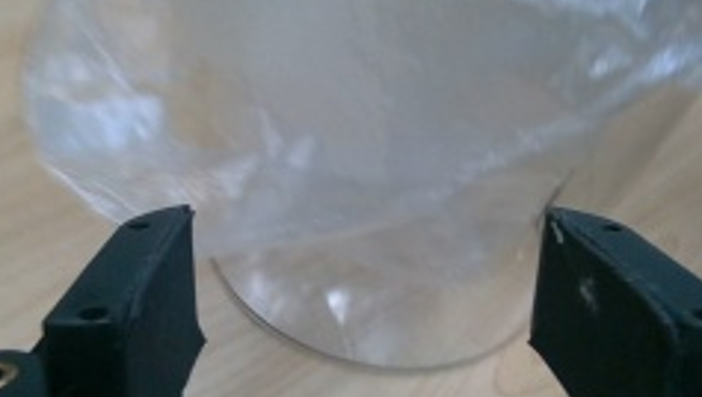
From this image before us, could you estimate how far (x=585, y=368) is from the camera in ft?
0.30

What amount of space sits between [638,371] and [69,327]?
0.07 meters

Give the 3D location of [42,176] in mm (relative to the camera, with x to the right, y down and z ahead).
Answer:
(-128, -9, 259)

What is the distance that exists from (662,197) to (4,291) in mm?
289

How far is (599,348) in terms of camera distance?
0.09 metres

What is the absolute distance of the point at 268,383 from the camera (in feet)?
0.69

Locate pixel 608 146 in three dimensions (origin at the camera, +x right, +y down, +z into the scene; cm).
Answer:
(13.0, -2.6, 33.7)

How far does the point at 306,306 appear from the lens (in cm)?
23.5

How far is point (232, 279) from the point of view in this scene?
23.8 centimetres

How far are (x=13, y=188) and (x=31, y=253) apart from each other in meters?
0.04

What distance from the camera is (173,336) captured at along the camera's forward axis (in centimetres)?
8.7

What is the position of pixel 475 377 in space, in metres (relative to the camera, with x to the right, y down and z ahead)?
(0.043, 0.062, 0.225)

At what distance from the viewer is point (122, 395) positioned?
0.07 m

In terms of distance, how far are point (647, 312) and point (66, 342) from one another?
6.5cm

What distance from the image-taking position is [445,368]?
226 millimetres

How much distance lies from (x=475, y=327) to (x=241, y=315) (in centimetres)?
8.6

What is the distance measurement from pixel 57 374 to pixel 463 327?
190mm

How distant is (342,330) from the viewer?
23.0cm
